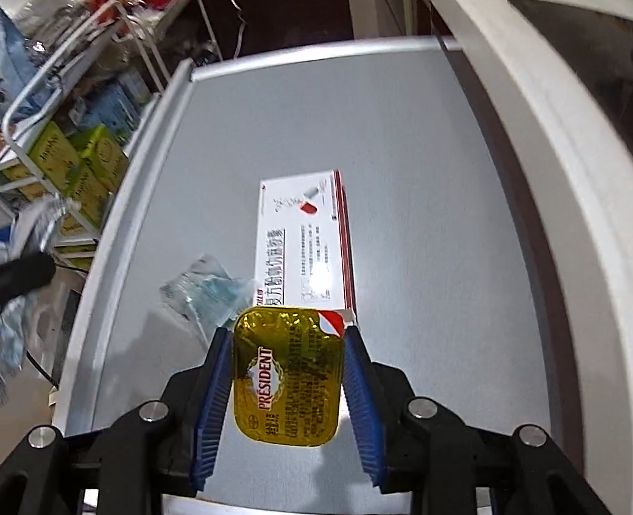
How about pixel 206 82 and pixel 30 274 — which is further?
pixel 206 82

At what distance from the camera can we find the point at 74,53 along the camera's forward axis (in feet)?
1.899

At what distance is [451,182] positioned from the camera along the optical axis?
0.314 metres

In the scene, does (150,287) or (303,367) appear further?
(150,287)

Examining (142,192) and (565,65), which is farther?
(142,192)

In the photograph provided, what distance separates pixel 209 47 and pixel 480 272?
4.268 ft

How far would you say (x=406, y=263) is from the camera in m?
0.282

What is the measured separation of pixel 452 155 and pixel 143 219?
31.1 cm

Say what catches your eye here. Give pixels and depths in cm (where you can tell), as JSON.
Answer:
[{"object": "table", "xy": [427, 133], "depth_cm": 34.9}, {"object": "gold President butter packet", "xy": [287, 377], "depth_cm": 12.0}, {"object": "clear plastic bag", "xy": [202, 295]}]

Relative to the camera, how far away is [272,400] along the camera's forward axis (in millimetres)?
121

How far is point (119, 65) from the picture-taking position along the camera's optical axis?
0.731 meters

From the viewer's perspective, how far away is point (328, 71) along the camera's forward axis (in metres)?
0.435

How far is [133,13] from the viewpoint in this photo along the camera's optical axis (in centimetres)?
77.4

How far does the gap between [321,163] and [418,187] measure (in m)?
0.095

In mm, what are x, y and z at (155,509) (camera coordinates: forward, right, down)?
(50, -27, 44)

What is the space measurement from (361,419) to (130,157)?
87.2 cm

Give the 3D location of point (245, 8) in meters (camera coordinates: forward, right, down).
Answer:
(1.165, -0.250, -0.929)

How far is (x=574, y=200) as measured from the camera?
15.1cm
